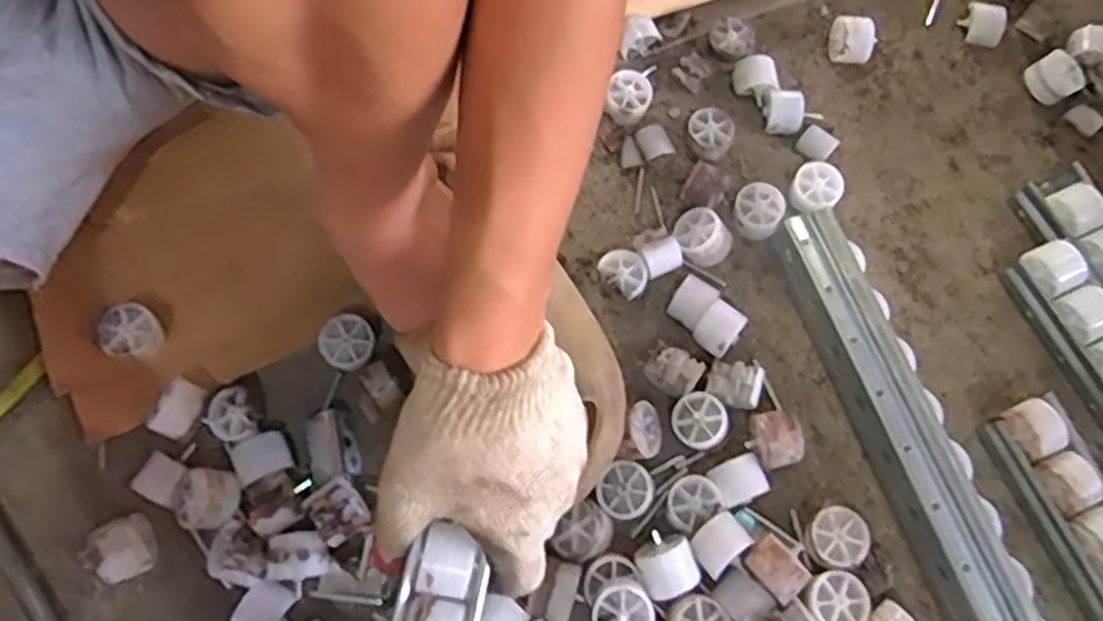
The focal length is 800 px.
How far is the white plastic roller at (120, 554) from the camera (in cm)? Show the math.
Edge pixels: (85, 564), (156, 536)
Real size: about 4.6 cm
Size in pixels = sqrt((156 - 85)^2 + (564 - 536)^2) = 76 px
Depth = focal length * real size / size in pixels = 800 * 4.6 / 76 = 48.4 cm
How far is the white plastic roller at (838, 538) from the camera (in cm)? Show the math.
Edge pixels: (804, 538), (871, 538)
Real size: about 4.2 cm
Size in pixels = 871 - 804 = 67 px
Depth = focal length * real size / size in pixels = 800 * 4.2 / 67 = 50.1 cm
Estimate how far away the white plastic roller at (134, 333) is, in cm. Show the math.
Edge pixels: (95, 331), (165, 331)
Real size: about 4.6 cm
Size in pixels = 165 - 95 = 70 px
Depth = focal length * real size / size in pixels = 800 * 4.6 / 70 = 52.6 cm
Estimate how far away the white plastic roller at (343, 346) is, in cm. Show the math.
Edge pixels: (315, 342), (377, 342)
Real size: about 4.1 cm
Size in pixels = 377 - 315 = 62 px
Depth = focal length * real size / size in pixels = 800 * 4.1 / 62 = 52.9 cm
